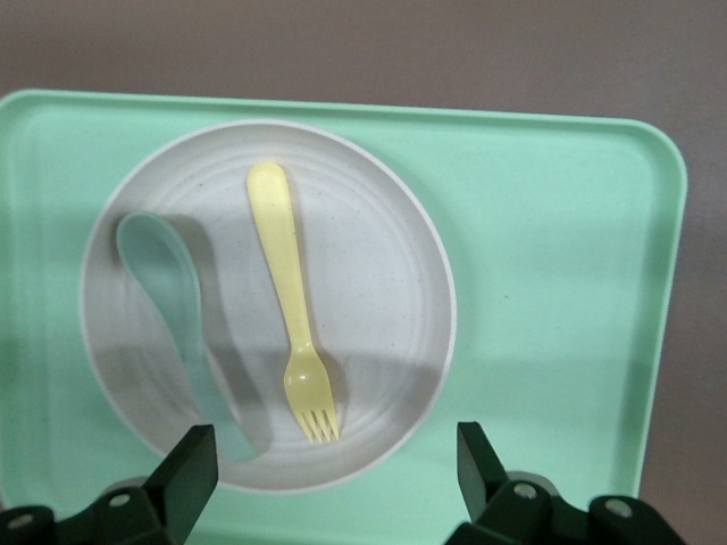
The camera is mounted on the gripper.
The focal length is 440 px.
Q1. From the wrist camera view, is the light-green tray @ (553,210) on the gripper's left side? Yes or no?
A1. no

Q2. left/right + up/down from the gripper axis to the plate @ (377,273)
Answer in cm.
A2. The in-plane displacement from the gripper axis to the plate @ (377,273) amounts to 1.8 cm right and 5.1 cm up.

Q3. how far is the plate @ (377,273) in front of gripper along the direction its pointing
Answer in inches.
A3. Roughly 3.4 in ahead of the tips.

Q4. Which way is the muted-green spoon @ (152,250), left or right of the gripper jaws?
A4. left

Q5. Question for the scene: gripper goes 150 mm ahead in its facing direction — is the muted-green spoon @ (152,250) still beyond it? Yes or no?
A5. no

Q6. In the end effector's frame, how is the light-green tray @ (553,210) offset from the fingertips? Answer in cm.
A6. The hand-frame displacement from the fingertips to the light-green tray @ (553,210) is 11.2 cm right, 8.5 cm up and 8.0 cm forward.

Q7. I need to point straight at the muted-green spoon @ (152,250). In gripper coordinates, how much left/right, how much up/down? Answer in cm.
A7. Move the gripper 10.0 cm left and 6.4 cm up.

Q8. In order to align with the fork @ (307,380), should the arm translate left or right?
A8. From what I can see, left.

